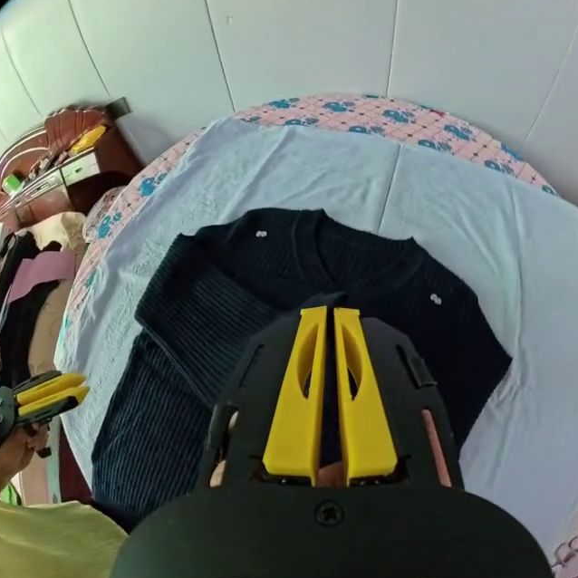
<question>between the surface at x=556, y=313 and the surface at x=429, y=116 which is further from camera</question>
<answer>The surface at x=429, y=116</answer>
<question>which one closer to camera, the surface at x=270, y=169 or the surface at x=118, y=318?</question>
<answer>The surface at x=118, y=318</answer>
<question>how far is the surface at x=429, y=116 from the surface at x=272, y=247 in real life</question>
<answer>74.2 cm</answer>
